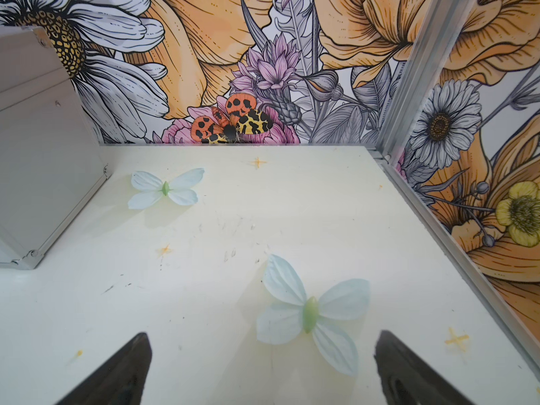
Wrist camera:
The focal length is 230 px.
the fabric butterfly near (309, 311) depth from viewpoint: 20 centimetres
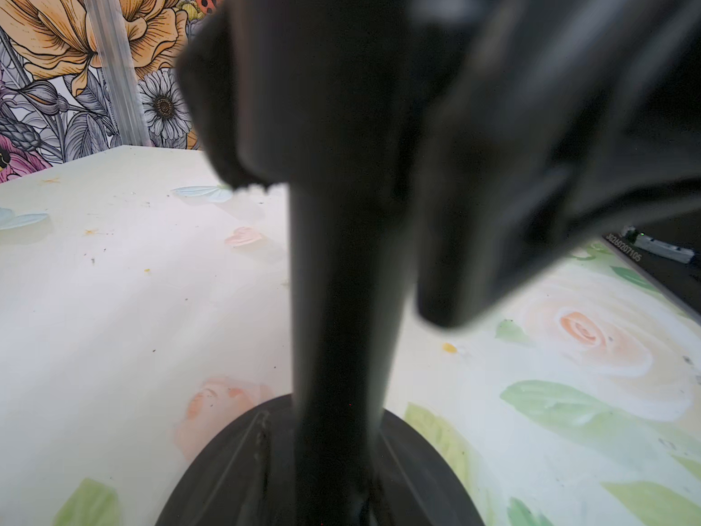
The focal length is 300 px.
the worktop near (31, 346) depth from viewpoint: 16 centimetres
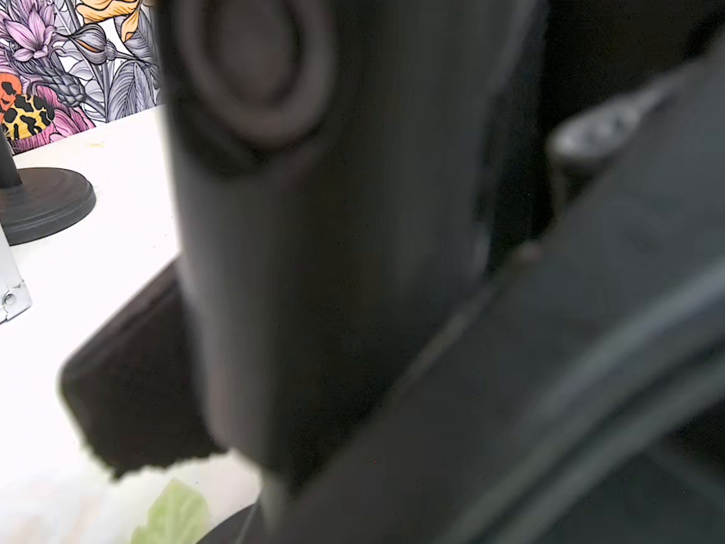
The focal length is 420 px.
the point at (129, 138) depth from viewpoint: 49 centimetres
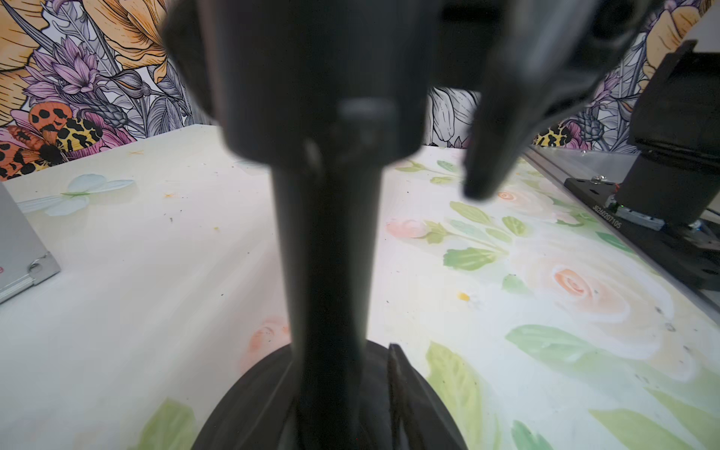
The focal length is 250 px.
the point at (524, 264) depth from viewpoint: 22 centimetres
